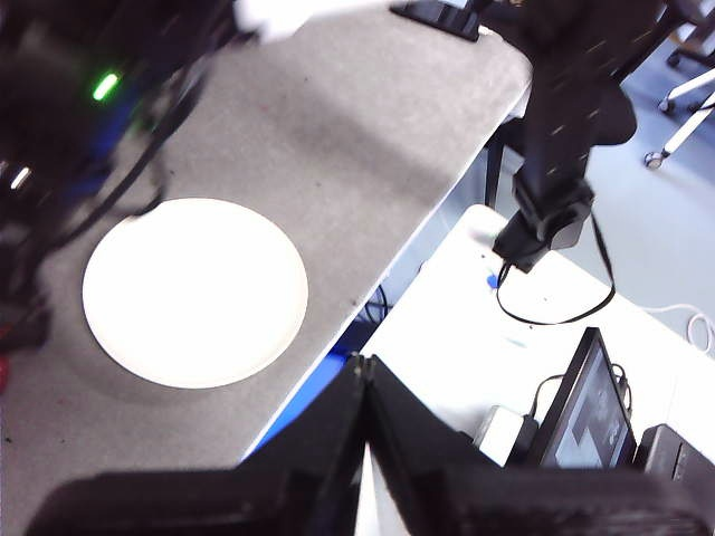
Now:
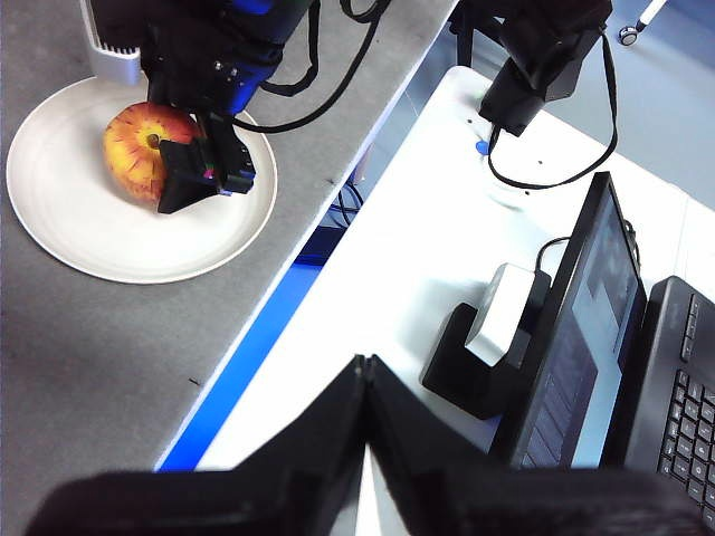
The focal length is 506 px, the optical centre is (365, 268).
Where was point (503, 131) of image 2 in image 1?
[513, 267]
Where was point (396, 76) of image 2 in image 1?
[420, 212]
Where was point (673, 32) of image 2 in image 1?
[697, 160]
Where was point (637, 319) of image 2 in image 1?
[626, 461]
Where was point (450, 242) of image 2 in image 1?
[456, 369]
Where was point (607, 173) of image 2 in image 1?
[596, 328]
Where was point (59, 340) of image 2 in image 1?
[102, 431]
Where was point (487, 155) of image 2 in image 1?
[496, 289]
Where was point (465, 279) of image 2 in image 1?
[466, 406]
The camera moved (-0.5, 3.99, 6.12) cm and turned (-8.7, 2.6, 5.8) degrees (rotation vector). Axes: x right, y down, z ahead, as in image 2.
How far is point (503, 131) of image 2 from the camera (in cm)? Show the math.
Match in image 1: (513, 267)
Lens distortion: small
Without the rotation = (513, 267) rotated by (8.7, -2.6, -5.8) degrees = (486, 176)
Parallax in y = 176 - 131 = 45 px
Pixels from centre = 176 - 268 = -92 px
Depth = (focal length × move down - pixels from centre × move ahead) / parallax = (506 × 3.99 - (-92) × 6.12) / 45 = (2018.94 - (-563.04)) / 45 = 2581.98 / 45 = 57.4 cm
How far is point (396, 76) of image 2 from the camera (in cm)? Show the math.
Match in image 1: (420, 212)
Lens distortion: small
Without the rotation = (420, 212) rotated by (8.7, -2.6, -5.8) degrees = (388, 128)
Parallax in y = 128 - 76 = 52 px
Pixels from centre = 128 - 268 = -140 px
Depth = (focal length × move down - pixels from centre × move ahead) / parallax = (506 × 3.99 - (-140) × 6.12) / 52 = (2018.94 - (-856.8)) / 52 = 2875.74 / 52 = 55.3 cm
